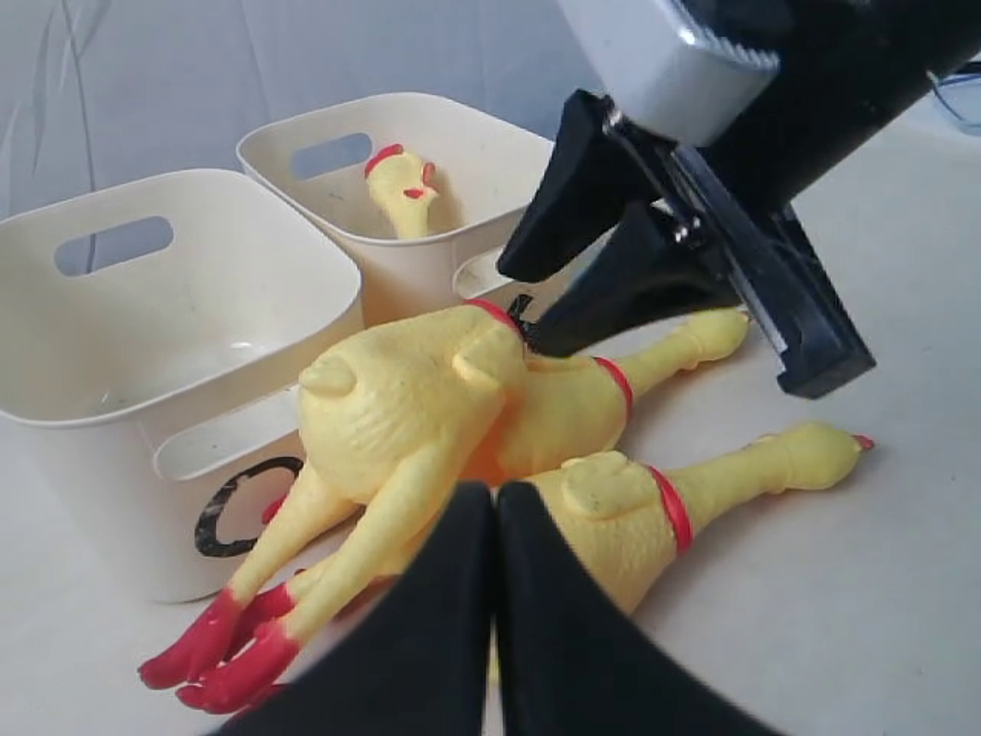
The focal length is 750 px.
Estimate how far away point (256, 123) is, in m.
0.725
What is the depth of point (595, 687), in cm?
6.5
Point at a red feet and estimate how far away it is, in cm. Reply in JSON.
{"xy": [200, 650], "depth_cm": 29.7}
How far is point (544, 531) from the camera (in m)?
0.098
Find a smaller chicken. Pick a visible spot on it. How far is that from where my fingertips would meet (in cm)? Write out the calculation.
Where the fingertips would meet: pixel (499, 534), depth ~ 12.0 cm
Smaller chicken: pixel (396, 175), depth ~ 63.2 cm
Forward = object depth - fingertip depth = 63.2 - 12.0 = 51.2 cm
Right of the fingertips ~ -7.9 cm
Down from the fingertips ~ -16.4 cm
Total distance = sqrt(forward**2 + right**2 + down**2) = sqrt(51.2**2 + (-7.9)**2 + (-16.4)**2) = 54.3 cm
